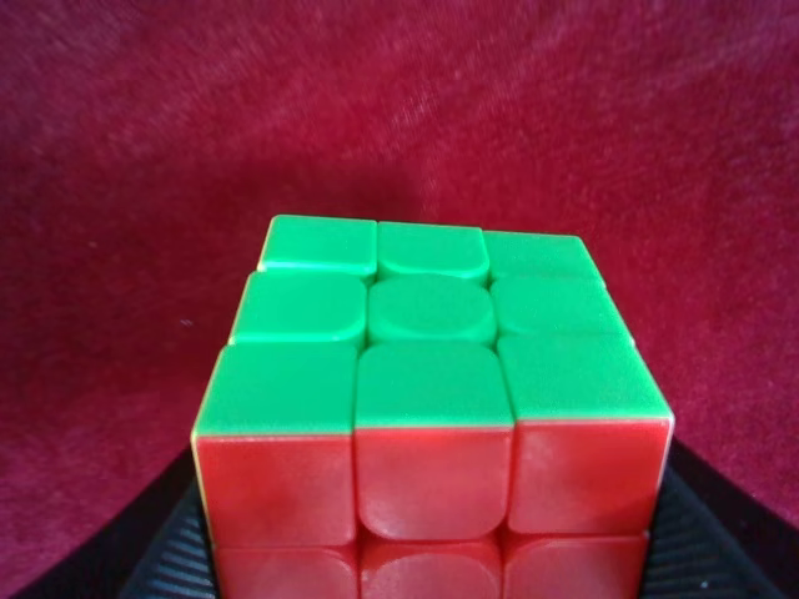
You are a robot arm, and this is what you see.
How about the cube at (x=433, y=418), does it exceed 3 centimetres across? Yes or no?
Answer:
no
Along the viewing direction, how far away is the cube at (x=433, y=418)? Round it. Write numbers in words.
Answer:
eight centimetres
